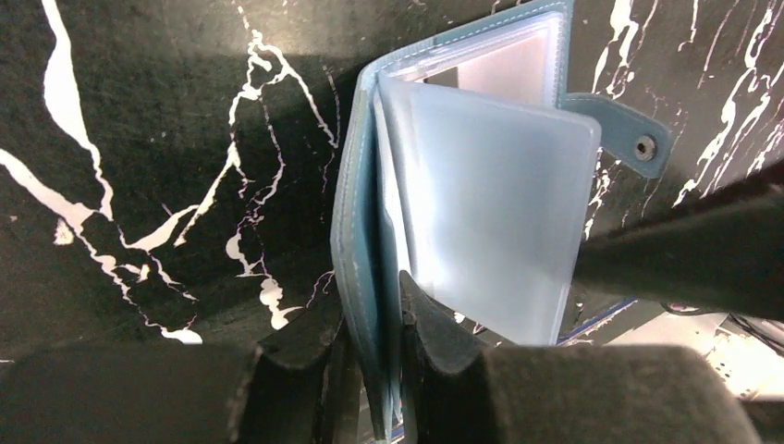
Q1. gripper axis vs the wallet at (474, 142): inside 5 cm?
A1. no

